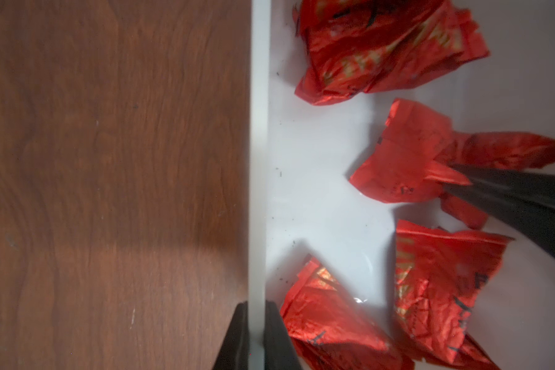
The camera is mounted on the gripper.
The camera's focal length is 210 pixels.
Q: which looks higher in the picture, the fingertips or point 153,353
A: the fingertips
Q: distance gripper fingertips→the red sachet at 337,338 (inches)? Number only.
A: 2.8
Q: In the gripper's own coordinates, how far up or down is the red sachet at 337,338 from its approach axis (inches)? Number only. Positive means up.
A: -1.9
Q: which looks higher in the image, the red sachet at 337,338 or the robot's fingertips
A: the robot's fingertips
